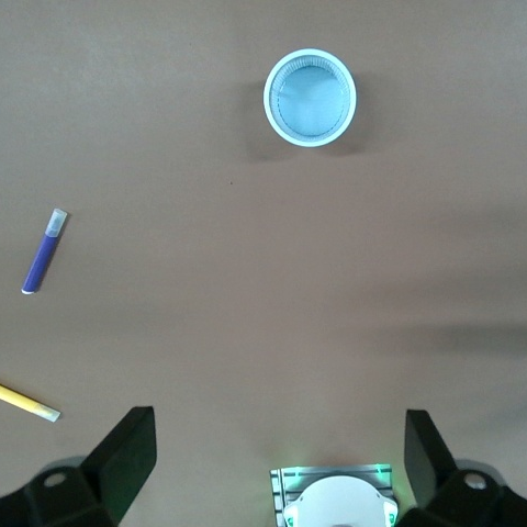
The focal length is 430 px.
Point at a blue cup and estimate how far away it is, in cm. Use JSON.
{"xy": [311, 97], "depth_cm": 49.9}
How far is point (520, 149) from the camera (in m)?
0.52
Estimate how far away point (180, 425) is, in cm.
65.6
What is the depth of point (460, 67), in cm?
49.0
